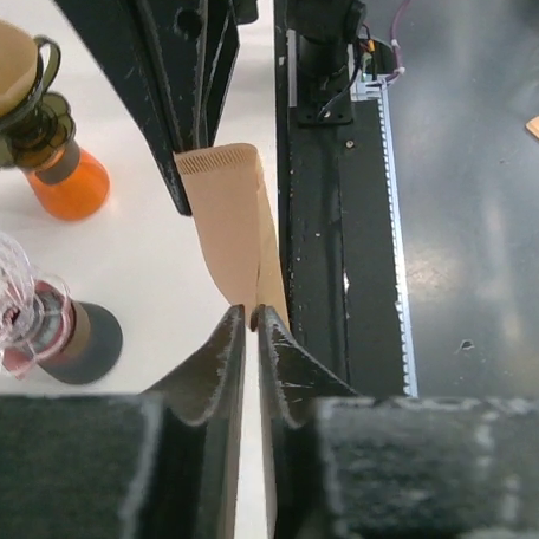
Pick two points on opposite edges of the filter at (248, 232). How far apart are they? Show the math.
Physical size ≈ 2.7 cm
Edges: (200, 244), (275, 227)
Size in pixels = √((275 − 200)² + (244 − 227)²) = 77 px
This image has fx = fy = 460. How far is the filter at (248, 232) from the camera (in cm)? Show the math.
Distance from the camera = focal length × physical size / size in pixels = 460 × 2.7 / 77 = 16.1 cm
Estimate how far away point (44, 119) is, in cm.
45.5
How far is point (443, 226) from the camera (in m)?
0.538
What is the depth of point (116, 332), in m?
0.510
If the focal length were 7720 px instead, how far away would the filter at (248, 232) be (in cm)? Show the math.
Distance from the camera = focal length × physical size / size in pixels = 7720 × 2.7 / 77 = 270.7 cm
